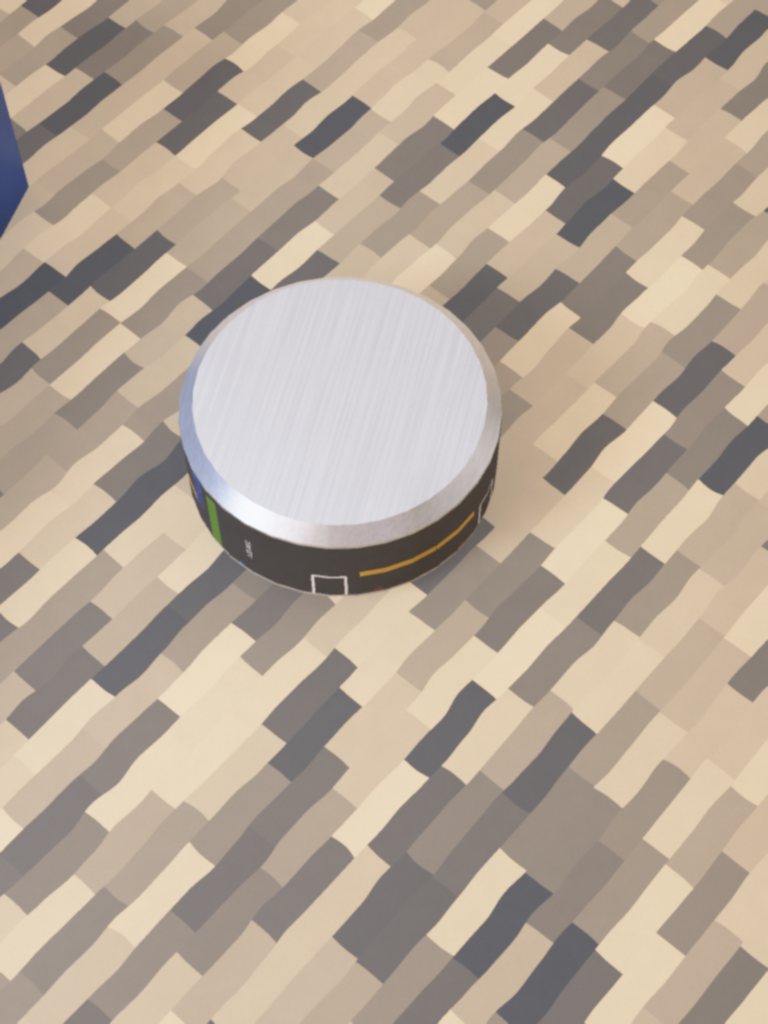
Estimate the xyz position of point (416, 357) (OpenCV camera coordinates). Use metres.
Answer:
(0.009, -0.041, 0.459)

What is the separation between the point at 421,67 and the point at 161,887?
279mm

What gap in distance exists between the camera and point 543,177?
536 millimetres

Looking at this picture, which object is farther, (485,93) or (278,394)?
(485,93)

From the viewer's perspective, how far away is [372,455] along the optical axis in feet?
1.456

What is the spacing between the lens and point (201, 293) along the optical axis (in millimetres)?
514

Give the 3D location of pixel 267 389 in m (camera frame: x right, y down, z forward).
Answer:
(-0.030, -0.032, 0.454)

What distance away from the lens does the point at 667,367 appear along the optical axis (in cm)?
50.0

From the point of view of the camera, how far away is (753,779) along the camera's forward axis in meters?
0.437

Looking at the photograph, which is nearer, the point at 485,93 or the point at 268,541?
the point at 268,541

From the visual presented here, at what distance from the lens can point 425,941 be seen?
416mm

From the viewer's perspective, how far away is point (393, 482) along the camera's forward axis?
0.440 meters

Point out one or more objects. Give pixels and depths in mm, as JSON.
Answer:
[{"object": "can", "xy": [341, 435], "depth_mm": 447}]

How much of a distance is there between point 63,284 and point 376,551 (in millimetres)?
143

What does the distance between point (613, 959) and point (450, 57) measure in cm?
29.5

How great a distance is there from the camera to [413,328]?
18.26 inches

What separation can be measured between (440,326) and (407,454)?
41 mm

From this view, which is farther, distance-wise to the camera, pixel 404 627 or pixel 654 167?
pixel 654 167
